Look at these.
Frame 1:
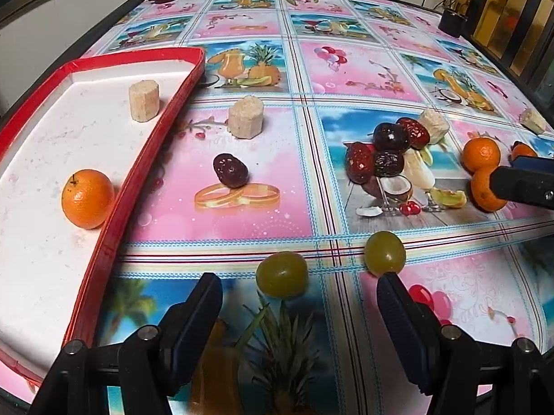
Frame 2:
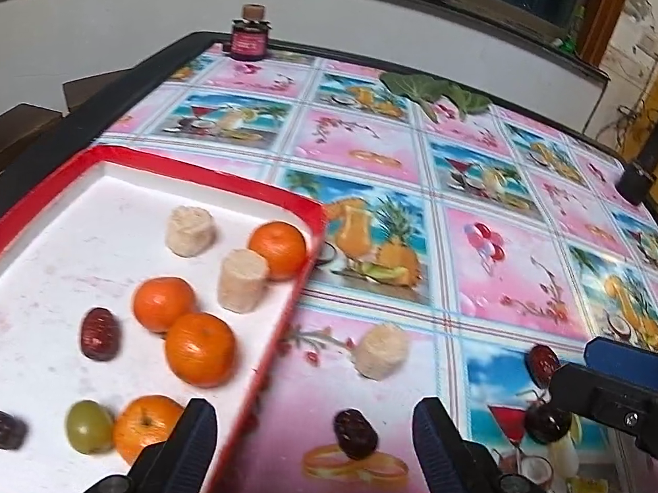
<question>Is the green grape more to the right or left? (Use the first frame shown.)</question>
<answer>right</answer>
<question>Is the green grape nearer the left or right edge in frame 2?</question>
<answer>left</answer>
